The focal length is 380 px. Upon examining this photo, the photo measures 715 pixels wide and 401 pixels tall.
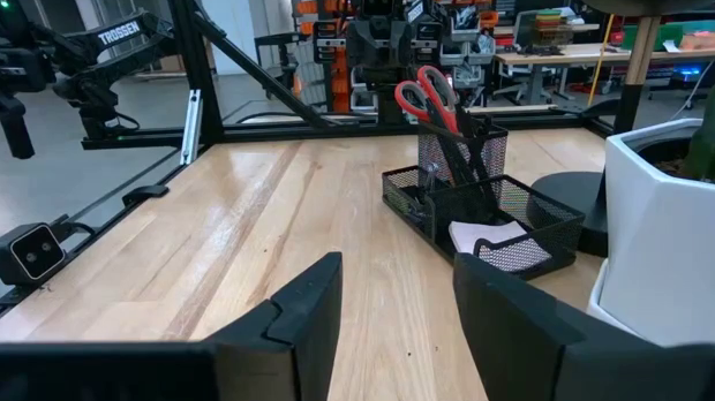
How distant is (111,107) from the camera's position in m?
0.745

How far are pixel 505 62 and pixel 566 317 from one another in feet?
7.588

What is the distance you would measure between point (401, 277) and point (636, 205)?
0.195m

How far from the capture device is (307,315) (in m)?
0.067

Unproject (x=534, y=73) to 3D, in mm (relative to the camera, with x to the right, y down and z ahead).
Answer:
(1111, -799, 2318)

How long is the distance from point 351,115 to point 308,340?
81.7cm

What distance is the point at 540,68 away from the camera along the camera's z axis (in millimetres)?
2285

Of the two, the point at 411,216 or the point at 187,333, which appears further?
the point at 411,216

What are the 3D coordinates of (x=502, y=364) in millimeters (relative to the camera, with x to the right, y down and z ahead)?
(30, 34, 76)

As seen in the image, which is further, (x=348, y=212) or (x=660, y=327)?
(x=348, y=212)

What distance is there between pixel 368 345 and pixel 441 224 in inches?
6.06

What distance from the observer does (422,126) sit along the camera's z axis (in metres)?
0.447

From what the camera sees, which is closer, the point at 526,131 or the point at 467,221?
the point at 467,221

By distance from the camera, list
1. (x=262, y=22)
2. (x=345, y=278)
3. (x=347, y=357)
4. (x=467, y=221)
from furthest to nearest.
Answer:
(x=262, y=22), (x=467, y=221), (x=345, y=278), (x=347, y=357)

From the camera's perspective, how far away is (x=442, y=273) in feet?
1.132

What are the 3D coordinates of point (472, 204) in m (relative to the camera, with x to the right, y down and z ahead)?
(0.122, 0.004, 0.394)

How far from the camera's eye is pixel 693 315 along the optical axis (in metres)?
0.198

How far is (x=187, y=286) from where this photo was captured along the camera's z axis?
35.3 cm

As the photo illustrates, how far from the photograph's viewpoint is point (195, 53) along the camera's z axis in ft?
2.213

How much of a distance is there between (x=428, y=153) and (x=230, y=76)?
5.366 m

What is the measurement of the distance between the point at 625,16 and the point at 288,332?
1.278ft

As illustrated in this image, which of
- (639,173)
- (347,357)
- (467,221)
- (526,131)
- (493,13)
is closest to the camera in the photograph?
(639,173)

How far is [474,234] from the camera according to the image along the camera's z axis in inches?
14.60
